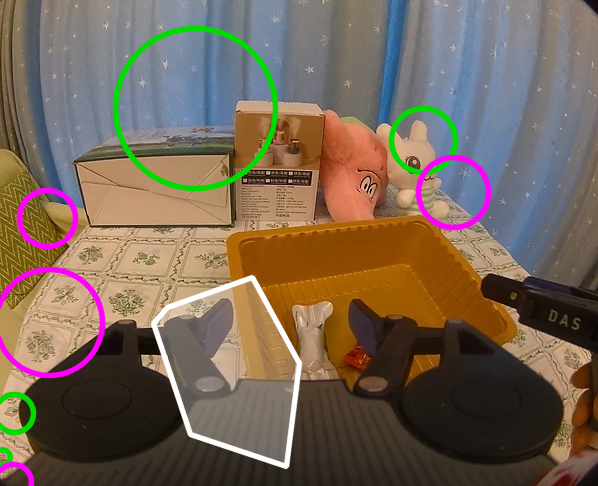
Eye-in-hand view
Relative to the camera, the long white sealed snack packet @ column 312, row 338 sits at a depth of 249 mm.
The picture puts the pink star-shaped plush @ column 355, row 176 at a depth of 448 mm.
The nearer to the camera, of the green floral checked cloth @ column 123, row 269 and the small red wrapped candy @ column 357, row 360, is the small red wrapped candy.
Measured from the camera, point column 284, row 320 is 296 mm away.
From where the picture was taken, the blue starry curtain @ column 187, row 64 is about 601 mm away.
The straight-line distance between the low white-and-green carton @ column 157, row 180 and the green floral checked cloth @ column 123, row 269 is 144 mm.
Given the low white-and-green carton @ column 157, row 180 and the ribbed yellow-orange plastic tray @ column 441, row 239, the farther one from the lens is the low white-and-green carton.
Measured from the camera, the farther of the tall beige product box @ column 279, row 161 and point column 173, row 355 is the tall beige product box @ column 279, row 161.
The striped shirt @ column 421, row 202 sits 447 mm from the camera.
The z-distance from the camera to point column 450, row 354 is 66 mm.
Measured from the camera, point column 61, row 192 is 894 mm away.
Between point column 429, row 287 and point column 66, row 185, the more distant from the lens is point column 66, row 185.
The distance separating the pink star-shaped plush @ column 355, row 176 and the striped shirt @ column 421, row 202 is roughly 127 mm.
